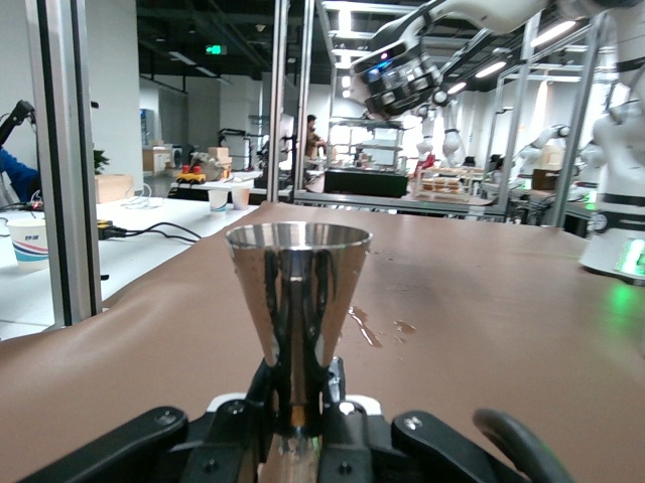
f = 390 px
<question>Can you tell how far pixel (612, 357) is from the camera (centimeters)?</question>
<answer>Close to 51.5 centimeters.</answer>
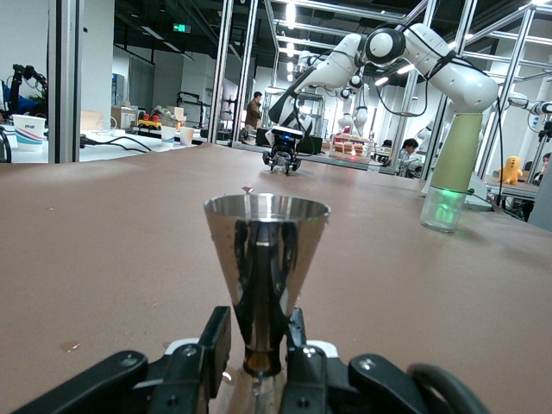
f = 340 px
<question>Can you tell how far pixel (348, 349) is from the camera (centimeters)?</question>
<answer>Close to 24.7 centimeters.</answer>
